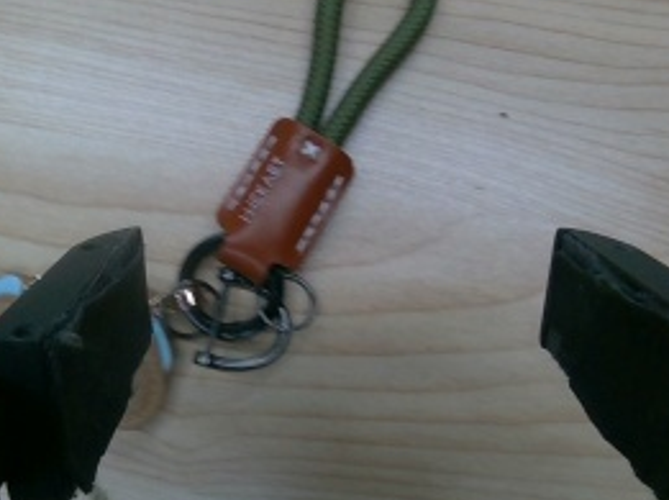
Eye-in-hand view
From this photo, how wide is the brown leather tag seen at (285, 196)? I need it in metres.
around 0.024 m
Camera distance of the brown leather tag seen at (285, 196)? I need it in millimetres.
around 138 mm
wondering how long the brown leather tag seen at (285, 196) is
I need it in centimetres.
around 3.9 cm
